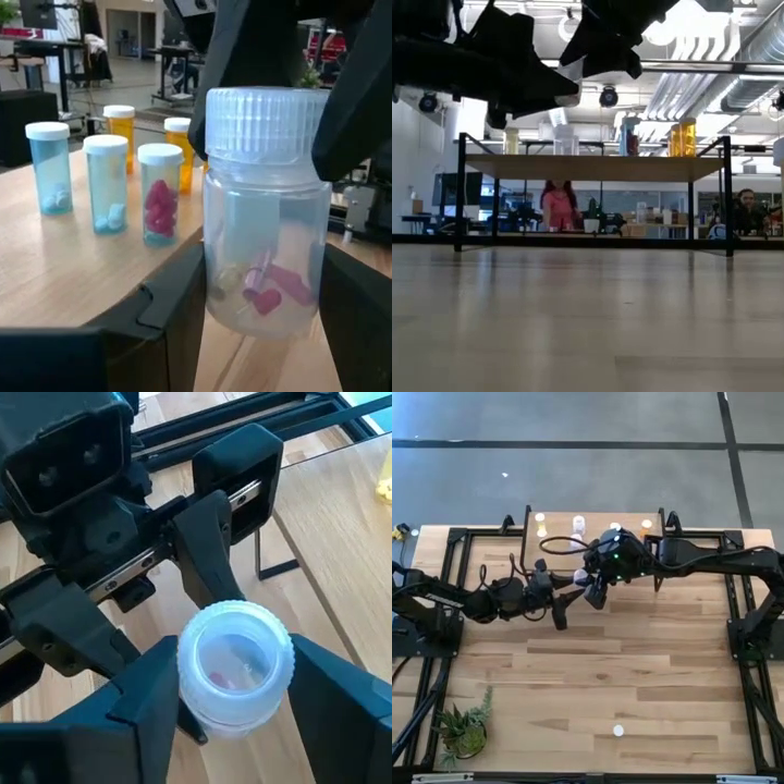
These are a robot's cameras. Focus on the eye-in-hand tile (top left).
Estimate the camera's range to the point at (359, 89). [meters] about 0.073 m
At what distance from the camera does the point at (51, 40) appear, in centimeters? about 389.8 cm
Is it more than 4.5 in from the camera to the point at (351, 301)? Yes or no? no
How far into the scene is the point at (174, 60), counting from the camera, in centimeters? about 551.3 cm
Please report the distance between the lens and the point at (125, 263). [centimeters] about 21.3 cm
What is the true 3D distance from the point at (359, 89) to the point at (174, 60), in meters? about 5.831 m
